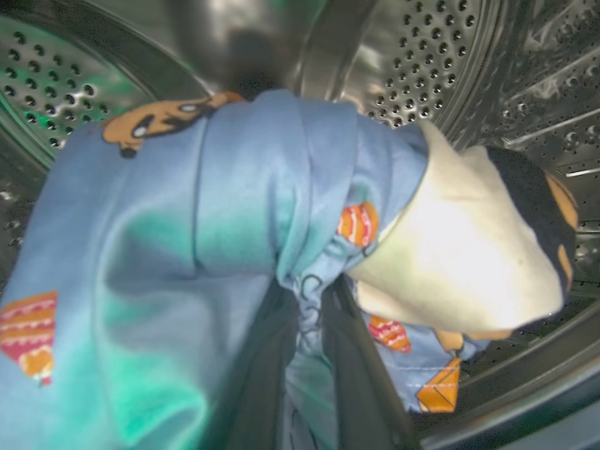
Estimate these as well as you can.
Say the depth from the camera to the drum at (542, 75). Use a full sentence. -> In camera coordinates, the drum at (542, 75) has a depth of 23.7 cm.
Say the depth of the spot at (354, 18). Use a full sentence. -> In camera coordinates, the spot at (354, 18) has a depth of 26.3 cm.
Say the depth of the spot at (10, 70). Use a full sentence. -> In camera coordinates, the spot at (10, 70) has a depth of 25.8 cm.
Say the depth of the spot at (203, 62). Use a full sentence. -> In camera coordinates, the spot at (203, 62) has a depth of 27.4 cm.
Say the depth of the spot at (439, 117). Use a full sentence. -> In camera coordinates, the spot at (439, 117) has a depth of 31.9 cm.
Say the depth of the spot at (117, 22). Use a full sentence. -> In camera coordinates, the spot at (117, 22) has a depth of 24.7 cm.
